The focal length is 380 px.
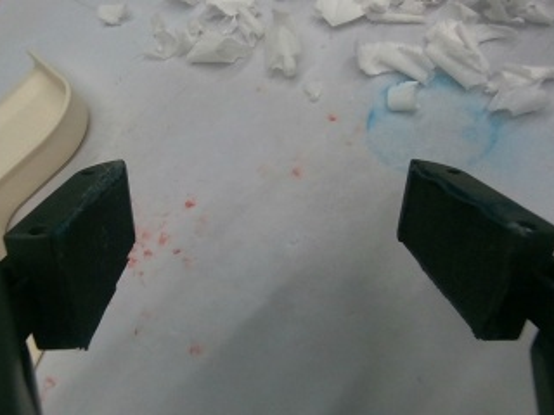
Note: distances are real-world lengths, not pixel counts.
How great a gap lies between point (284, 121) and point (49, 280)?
0.390ft

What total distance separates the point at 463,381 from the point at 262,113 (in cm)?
12.5

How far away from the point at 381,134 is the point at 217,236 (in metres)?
0.07

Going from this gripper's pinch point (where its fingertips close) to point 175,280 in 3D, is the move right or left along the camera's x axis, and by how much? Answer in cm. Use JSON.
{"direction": "left", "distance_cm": 3.4}

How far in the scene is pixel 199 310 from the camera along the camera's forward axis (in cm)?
13.1

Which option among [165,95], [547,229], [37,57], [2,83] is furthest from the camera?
[2,83]

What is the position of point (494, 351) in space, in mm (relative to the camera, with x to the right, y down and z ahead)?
(58, 39, 106)

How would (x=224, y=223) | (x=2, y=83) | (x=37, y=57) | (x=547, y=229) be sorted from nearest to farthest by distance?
(x=547, y=229) → (x=224, y=223) → (x=37, y=57) → (x=2, y=83)

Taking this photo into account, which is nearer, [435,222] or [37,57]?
[435,222]

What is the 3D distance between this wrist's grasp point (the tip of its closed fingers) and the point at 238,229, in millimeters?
39

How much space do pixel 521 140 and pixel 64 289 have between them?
5.73 inches

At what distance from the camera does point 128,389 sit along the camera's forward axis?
0.400 ft

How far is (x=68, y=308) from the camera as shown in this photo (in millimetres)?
71

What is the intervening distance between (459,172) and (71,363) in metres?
0.14

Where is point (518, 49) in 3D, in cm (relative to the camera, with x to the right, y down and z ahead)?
(9.4, -6.2, 15.3)

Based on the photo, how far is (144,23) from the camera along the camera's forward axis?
0.24 meters

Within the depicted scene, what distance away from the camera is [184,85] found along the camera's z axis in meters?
0.19

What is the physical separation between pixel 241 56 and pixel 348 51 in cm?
5.5

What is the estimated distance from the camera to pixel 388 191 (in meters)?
0.14

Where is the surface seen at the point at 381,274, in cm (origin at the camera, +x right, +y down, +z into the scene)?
(3.3, 2.1, 12.3)

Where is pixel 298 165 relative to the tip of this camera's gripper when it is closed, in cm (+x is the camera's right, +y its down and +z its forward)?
(1.2, -1.2, 4.4)

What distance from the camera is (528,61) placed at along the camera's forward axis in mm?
150

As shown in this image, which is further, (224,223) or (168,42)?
(168,42)

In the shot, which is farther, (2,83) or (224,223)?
(2,83)

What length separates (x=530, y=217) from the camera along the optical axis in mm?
77

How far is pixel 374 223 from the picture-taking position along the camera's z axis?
13.2 cm

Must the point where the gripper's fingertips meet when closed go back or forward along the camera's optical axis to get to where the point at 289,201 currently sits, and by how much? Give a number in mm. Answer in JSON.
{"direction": "forward", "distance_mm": 36}
